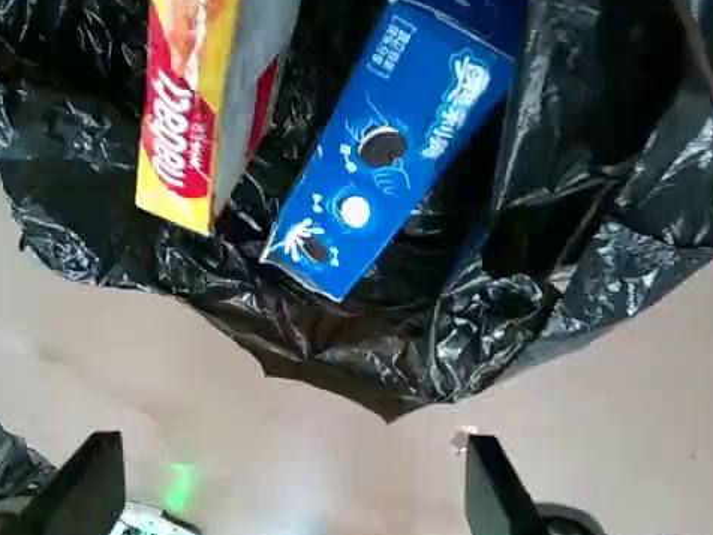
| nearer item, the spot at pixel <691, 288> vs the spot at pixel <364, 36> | the spot at pixel <364, 36> |
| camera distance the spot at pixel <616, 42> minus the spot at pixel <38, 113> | -0.11 m |
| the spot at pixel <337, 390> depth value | 0.37 m |
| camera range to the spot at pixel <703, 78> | 0.18 m |
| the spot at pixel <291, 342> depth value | 0.39 m |
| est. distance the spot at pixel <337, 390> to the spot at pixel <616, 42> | 0.26 m |
